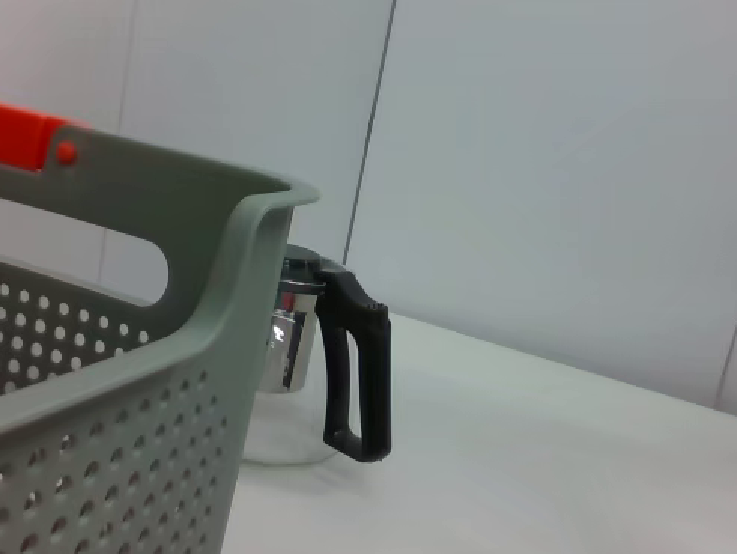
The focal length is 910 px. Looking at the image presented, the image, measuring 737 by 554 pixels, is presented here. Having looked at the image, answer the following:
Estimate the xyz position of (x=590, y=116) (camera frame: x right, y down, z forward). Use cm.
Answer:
(20.6, -14.9, 85.8)

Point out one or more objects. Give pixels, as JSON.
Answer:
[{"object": "glass pitcher", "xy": [330, 375]}]

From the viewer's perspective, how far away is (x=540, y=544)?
514mm

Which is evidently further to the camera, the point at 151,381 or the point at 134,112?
the point at 134,112

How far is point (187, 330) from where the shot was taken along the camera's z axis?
0.801ft

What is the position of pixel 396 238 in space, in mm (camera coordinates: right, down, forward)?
(29, -40, 943)

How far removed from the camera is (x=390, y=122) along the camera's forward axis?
92.3 centimetres

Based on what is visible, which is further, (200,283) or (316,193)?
(200,283)

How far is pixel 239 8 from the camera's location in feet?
2.356

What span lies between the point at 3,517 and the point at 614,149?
2.460 feet

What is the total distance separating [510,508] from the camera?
0.550 metres

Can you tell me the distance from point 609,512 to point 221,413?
1.191 ft

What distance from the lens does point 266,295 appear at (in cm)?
28.9

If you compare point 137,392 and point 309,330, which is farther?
point 309,330

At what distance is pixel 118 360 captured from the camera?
0.709 feet

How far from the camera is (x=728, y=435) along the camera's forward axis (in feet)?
2.501

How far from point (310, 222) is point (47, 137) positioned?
22.92 inches

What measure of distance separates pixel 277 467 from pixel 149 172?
247mm
